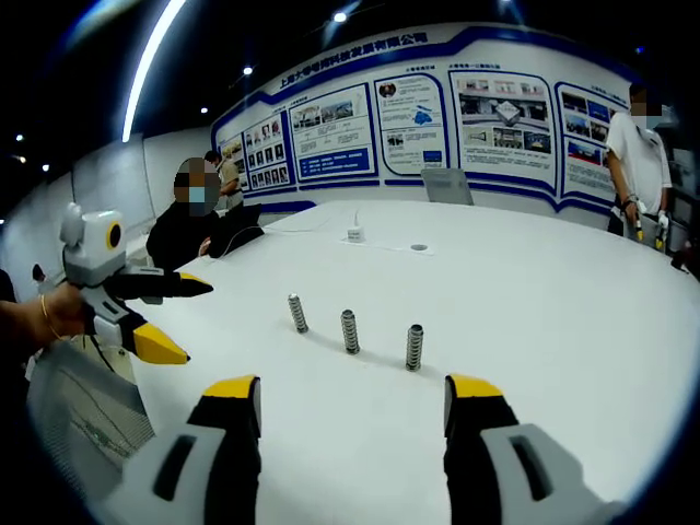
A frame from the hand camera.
- Identify whichever of the springs @ (x=348, y=331) and pixel (x=298, y=153) lies farther from the camera.
- Of the springs @ (x=348, y=331) and pixel (x=298, y=153), the more remote from the camera is pixel (x=298, y=153).
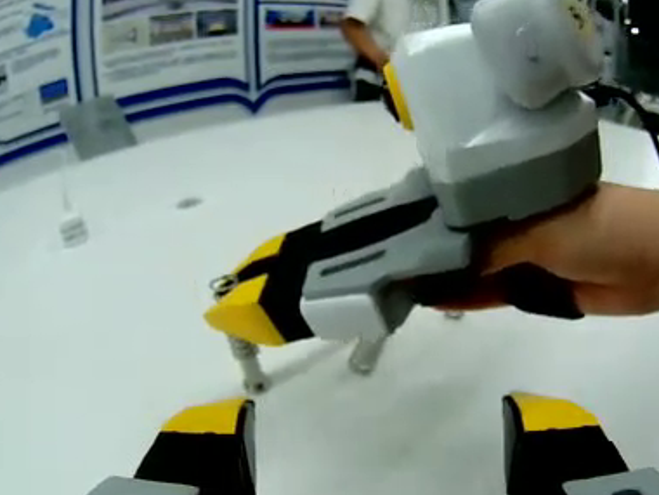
- Identify whichever of pixel (x=292, y=471) and the pin @ (x=250, y=369) lies farther from the camera.
- Of pixel (x=292, y=471) and the pin @ (x=250, y=369), the more remote from the camera is the pin @ (x=250, y=369).
